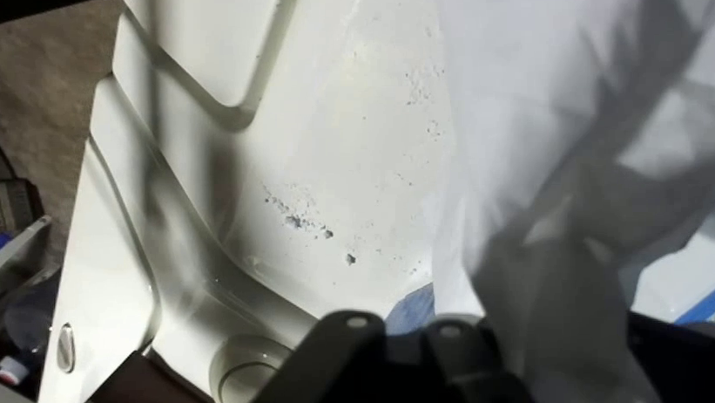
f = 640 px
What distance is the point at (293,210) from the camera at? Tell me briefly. From the lens, the point at (293,210) is about 35.2 centimetres away.
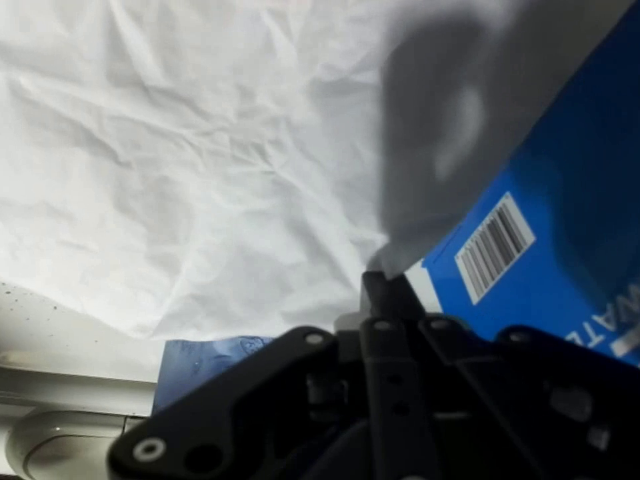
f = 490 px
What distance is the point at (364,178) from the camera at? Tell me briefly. From the lens, the point at (364,178) is about 19.1 centimetres away.
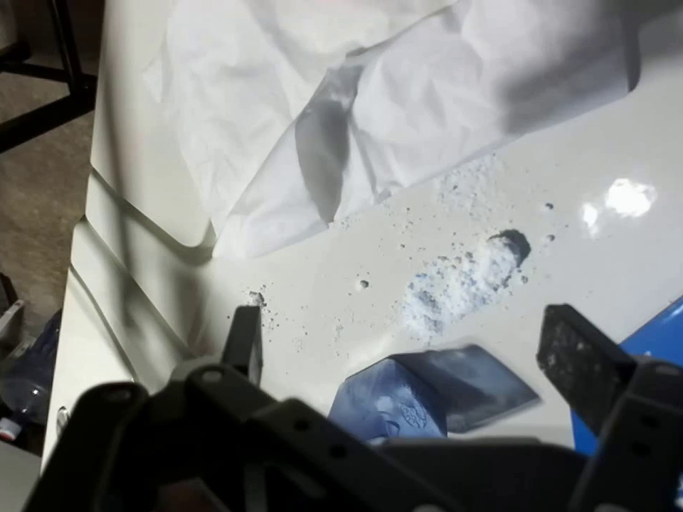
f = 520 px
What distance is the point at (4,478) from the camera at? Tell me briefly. From the lens, the point at (4,478) is about 155.1 centimetres away.
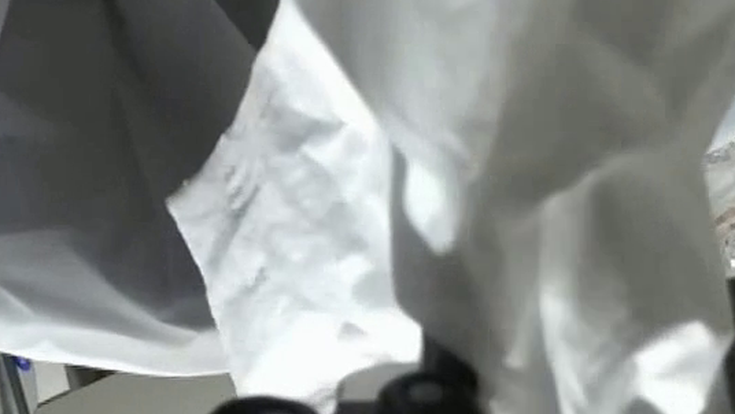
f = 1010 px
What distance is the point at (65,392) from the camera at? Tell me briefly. From the lens, the point at (65,392) is about 195.5 centimetres away.
